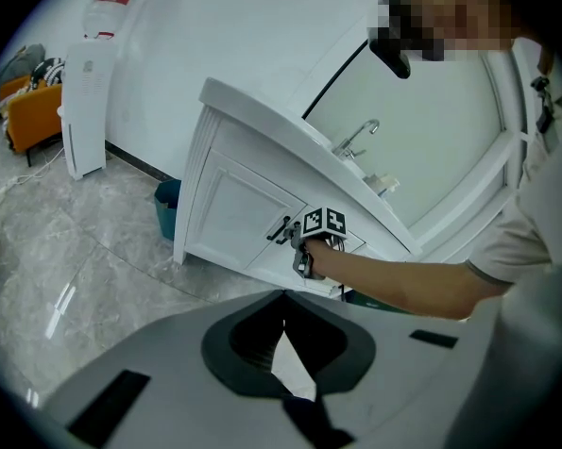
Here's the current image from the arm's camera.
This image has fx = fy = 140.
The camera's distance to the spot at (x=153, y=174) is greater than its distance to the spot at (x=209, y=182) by 47.4cm.
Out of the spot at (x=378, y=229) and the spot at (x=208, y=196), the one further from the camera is the spot at (x=378, y=229).
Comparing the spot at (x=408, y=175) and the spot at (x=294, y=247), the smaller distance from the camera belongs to the spot at (x=294, y=247).
